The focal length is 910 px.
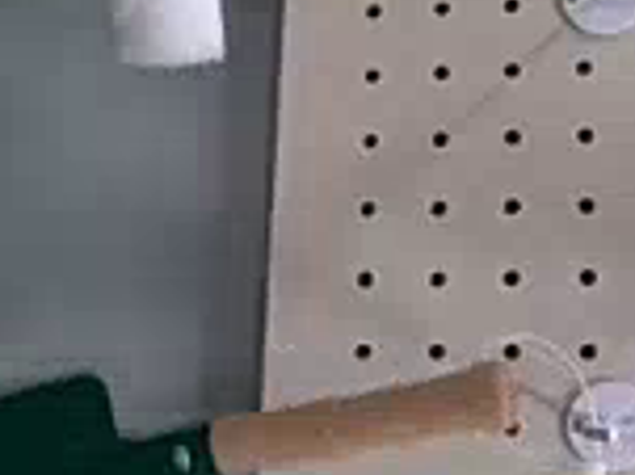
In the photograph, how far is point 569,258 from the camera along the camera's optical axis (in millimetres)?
345

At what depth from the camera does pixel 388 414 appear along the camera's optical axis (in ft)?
0.808

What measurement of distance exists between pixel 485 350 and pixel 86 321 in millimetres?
182

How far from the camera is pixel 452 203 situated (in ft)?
1.188

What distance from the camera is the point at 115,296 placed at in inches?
16.42

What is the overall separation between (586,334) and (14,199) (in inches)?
10.55

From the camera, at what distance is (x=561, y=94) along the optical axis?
1.192 ft

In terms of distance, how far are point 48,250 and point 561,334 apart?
23.5 centimetres

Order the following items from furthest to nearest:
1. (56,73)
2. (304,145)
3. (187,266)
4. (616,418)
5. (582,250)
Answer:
1. (56,73)
2. (187,266)
3. (304,145)
4. (582,250)
5. (616,418)

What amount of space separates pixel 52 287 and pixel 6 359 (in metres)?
0.038

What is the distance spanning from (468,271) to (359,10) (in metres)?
0.123

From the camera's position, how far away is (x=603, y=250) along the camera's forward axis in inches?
13.50

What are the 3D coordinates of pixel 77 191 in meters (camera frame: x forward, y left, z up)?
(0.435, 0.108, 0.020)

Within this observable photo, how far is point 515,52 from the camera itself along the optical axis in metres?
0.372

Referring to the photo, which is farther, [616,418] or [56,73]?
[56,73]

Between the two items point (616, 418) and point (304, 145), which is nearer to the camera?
point (616, 418)

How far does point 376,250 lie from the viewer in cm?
36.4

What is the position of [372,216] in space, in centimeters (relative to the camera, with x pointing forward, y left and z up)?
(36.8, -2.3, 0.8)

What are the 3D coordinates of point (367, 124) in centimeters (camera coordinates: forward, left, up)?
(37.9, -2.2, 4.6)

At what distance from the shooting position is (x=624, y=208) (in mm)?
345

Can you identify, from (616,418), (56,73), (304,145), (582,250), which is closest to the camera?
(616,418)

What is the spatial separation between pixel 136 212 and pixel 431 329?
15.3cm
